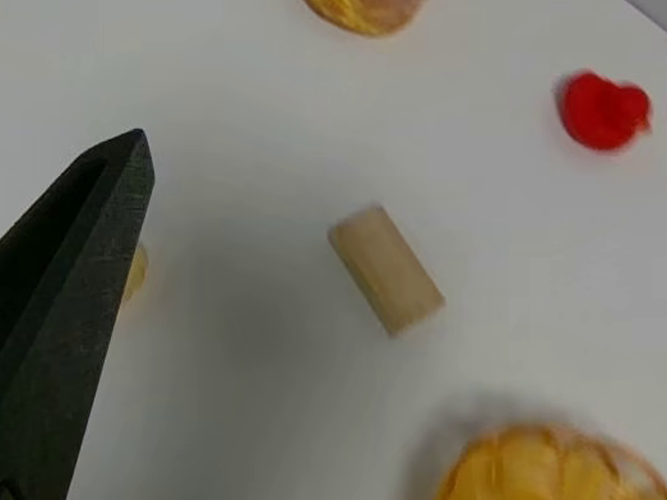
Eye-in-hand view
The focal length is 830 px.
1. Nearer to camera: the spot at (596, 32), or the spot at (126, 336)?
The spot at (126, 336).
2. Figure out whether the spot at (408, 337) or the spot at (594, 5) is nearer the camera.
The spot at (408, 337).
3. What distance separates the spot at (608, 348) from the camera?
About 0.429 metres.
